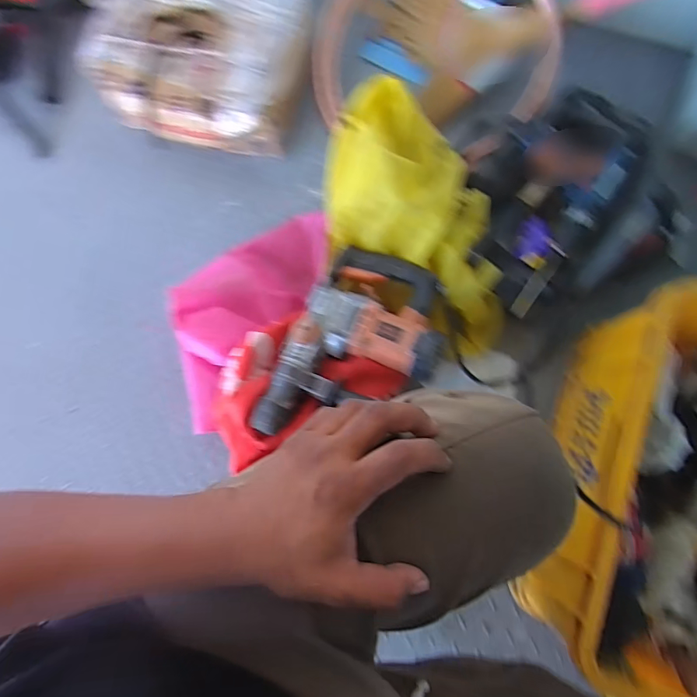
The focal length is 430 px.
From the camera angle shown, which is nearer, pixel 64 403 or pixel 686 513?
pixel 686 513

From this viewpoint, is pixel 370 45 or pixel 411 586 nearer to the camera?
pixel 411 586

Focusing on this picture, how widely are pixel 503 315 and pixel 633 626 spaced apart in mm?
448

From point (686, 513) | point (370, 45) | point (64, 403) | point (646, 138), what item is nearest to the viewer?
point (686, 513)

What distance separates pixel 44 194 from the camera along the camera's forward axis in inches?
32.33

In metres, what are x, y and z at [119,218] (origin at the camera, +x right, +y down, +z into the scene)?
(-0.429, -0.242, 0.812)

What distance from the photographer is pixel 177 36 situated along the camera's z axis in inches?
29.09

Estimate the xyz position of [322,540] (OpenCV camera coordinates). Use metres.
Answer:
(-0.016, 0.116, 0.264)

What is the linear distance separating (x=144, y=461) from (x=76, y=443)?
4.88 inches

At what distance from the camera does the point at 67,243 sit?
807 mm

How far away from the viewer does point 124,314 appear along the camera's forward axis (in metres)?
0.788

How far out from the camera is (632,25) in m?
0.768

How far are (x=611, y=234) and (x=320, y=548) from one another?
0.668 meters

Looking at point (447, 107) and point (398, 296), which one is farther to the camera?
point (447, 107)

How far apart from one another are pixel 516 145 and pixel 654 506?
60.0cm

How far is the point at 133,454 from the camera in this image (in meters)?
0.753

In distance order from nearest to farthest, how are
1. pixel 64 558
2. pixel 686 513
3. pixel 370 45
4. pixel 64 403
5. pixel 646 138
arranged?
pixel 64 558 < pixel 686 513 < pixel 646 138 < pixel 64 403 < pixel 370 45

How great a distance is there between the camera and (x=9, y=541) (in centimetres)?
24.7

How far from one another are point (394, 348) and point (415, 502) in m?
0.355

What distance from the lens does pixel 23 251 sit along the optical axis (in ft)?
2.670

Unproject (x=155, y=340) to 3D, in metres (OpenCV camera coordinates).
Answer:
(-0.349, -0.015, 0.783)

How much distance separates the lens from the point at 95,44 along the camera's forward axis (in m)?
0.751

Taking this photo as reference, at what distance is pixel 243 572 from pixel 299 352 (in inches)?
16.13
